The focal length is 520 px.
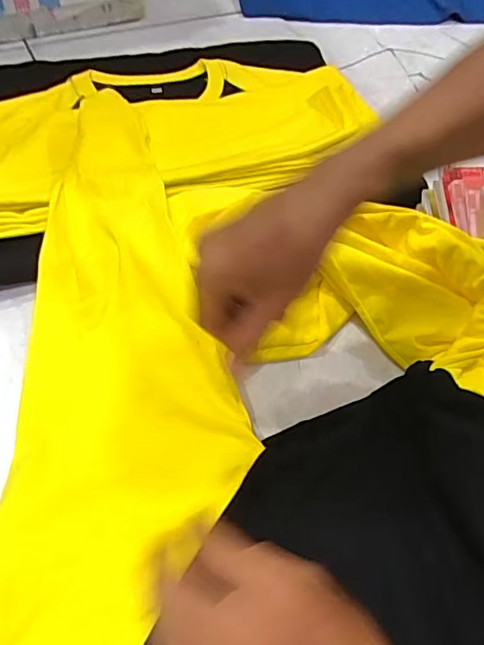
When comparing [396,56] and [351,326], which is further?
[396,56]

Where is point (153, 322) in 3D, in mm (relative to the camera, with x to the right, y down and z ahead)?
(-72, 2, 461)

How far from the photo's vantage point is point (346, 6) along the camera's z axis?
1.109 m

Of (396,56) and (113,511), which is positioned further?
(396,56)

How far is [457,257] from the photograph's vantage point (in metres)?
0.435

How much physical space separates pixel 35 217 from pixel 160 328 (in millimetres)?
189

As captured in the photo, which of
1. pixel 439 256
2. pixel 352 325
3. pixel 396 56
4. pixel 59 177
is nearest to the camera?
pixel 439 256

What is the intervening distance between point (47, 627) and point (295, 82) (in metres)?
0.665

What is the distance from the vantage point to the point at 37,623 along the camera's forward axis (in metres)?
0.328

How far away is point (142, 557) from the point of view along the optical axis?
0.345 metres

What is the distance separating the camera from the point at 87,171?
55.3cm

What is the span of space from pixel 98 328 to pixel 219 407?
0.131 metres

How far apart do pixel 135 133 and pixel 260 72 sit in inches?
9.44

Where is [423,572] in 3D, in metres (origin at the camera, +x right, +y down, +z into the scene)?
(0.124, 0.171, 0.332)

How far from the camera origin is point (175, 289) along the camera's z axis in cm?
47.0

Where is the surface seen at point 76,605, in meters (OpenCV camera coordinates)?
(-0.100, 0.178, 0.333)

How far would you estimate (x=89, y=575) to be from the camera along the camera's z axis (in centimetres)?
34.2

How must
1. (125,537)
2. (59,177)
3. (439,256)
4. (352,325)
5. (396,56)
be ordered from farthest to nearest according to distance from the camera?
(396,56)
(59,177)
(352,325)
(439,256)
(125,537)

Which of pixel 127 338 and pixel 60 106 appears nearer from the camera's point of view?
pixel 127 338

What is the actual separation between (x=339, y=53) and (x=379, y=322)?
2.046ft

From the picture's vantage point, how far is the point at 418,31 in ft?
2.994

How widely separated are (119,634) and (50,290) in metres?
0.294

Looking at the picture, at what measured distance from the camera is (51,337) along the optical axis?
46.4 cm
